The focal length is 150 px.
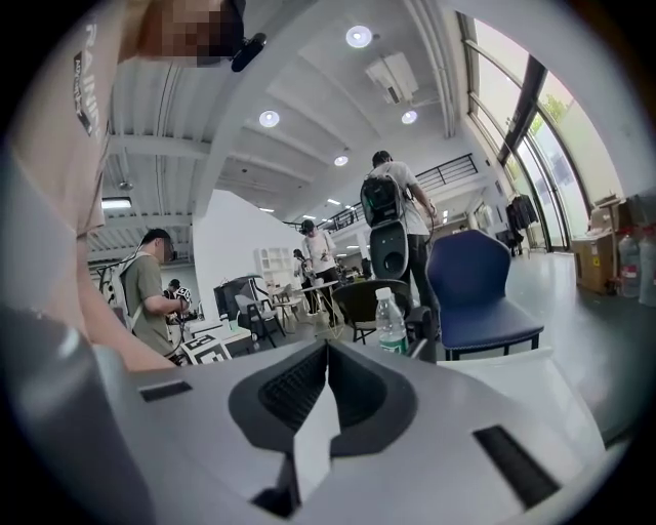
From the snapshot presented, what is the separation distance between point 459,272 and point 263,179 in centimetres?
740.9

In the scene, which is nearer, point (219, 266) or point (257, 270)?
point (219, 266)

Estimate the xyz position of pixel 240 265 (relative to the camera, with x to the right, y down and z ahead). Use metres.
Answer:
(-2.083, 0.036, 3.267)

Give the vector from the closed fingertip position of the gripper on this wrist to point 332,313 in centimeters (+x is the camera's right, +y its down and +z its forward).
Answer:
(3.4, 69.7, 215.7)

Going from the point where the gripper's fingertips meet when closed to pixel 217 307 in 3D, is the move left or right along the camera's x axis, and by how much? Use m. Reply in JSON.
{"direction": "left", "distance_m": 1.903}

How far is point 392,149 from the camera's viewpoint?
16.064 ft

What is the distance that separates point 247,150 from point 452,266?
6673mm

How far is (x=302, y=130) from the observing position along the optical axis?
440.0cm

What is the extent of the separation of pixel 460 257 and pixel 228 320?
5.967ft

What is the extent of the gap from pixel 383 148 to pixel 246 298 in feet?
21.934

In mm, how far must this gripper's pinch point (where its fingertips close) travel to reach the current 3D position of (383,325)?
260

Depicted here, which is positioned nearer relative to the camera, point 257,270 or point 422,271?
point 422,271

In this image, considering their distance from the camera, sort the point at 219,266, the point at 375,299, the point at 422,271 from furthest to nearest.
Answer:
the point at 219,266 > the point at 422,271 > the point at 375,299

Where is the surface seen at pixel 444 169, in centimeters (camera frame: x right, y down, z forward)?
(389.2, -322.1, 411.4)

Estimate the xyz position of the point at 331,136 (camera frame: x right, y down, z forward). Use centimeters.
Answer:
(3.0, -478.3, 488.0)

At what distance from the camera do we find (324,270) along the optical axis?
224.2cm

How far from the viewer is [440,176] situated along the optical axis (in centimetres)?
428.2

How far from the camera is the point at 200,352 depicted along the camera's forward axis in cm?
18.6

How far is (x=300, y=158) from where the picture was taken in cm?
560.6

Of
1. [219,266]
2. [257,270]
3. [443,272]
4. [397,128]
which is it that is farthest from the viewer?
[397,128]

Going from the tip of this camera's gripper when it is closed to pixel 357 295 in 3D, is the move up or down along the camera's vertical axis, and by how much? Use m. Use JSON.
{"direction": "down", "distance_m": 0.138}

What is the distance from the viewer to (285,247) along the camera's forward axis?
4544 millimetres

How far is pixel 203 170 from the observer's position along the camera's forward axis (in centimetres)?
143.3

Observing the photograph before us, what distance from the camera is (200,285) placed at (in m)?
2.202

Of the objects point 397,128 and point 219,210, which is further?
point 397,128

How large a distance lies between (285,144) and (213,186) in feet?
14.678

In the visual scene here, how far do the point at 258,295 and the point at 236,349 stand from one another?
5.195 ft
